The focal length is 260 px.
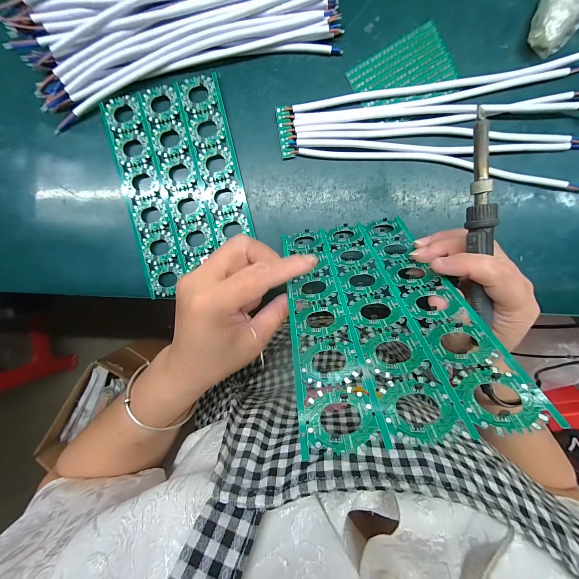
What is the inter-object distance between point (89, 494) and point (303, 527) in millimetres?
195

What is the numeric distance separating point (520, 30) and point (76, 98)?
0.44 meters

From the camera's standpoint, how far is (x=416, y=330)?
16.5 centimetres

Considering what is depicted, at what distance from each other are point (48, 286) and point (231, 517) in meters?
0.29

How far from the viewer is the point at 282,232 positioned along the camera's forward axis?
26.8 centimetres

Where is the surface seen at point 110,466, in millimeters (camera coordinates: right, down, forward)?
(-166, 164, 240)

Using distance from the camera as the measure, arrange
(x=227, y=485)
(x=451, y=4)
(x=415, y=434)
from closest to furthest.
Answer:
(x=415, y=434) < (x=227, y=485) < (x=451, y=4)

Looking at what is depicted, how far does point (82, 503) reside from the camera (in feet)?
0.66

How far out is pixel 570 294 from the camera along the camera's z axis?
0.872 feet

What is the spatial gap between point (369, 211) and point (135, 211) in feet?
0.79

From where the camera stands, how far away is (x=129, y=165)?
0.27 meters

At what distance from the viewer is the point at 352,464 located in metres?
0.15

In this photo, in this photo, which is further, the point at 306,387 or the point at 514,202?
the point at 514,202

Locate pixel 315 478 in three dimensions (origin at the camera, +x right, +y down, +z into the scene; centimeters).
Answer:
(1.4, 10.2, 14.0)

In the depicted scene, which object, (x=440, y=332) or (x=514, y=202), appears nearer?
(x=440, y=332)

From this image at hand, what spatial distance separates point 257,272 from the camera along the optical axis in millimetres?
167

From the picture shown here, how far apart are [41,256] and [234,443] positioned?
0.950 feet

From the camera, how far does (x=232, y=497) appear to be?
137mm

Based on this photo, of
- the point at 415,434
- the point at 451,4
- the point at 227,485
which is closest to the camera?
the point at 415,434

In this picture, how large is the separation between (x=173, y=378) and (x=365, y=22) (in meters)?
0.37

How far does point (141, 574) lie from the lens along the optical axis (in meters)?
0.13

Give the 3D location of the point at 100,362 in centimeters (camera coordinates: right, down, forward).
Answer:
(-51.5, 20.0, 70.8)
